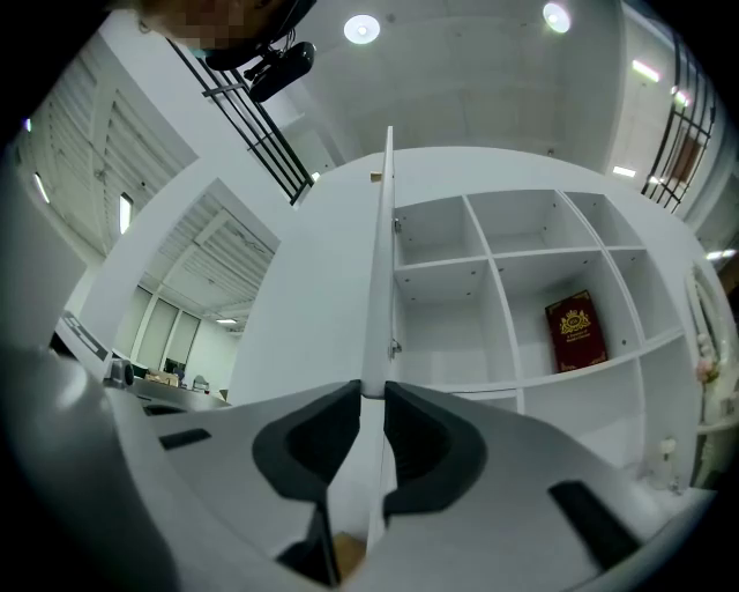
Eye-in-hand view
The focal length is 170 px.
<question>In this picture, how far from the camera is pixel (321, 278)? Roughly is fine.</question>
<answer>102cm.</answer>
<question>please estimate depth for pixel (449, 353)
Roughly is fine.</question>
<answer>56cm.</answer>
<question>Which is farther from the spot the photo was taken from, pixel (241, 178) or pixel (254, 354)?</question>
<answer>Pixel (241, 178).</answer>
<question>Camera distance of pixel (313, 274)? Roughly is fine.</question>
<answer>106cm.</answer>
